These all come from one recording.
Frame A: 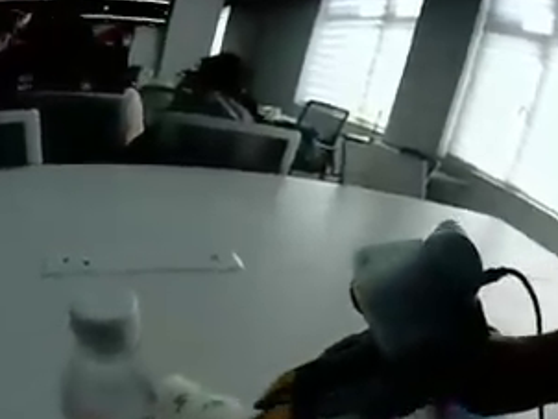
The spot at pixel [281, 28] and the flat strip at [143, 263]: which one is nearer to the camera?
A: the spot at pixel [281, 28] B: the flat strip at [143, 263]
B
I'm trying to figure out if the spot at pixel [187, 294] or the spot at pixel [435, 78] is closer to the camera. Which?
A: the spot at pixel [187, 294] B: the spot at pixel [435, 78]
A
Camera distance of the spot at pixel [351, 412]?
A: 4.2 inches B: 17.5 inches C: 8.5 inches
C
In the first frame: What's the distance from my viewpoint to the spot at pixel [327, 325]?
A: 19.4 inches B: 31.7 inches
A
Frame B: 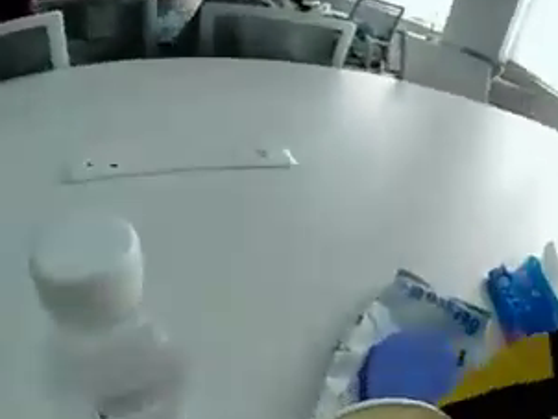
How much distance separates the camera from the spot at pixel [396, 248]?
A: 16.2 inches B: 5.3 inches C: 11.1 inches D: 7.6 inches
A
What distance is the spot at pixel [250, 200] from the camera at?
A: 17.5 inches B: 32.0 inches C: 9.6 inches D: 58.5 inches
A
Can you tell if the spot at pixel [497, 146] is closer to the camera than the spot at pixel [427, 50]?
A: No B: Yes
B
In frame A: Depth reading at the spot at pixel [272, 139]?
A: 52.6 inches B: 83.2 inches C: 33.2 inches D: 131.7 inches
A
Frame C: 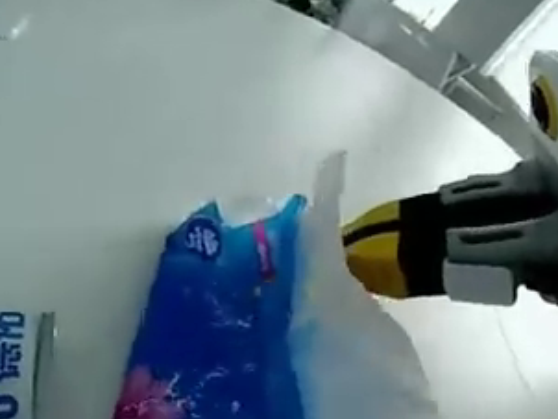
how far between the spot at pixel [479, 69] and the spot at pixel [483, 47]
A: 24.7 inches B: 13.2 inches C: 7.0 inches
C
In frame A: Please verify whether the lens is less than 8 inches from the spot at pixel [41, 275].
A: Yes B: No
B
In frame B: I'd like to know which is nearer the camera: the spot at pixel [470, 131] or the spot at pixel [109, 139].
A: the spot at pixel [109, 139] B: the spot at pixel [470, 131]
A
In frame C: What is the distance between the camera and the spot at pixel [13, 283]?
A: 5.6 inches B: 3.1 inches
A
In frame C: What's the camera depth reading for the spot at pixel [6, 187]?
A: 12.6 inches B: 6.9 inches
B
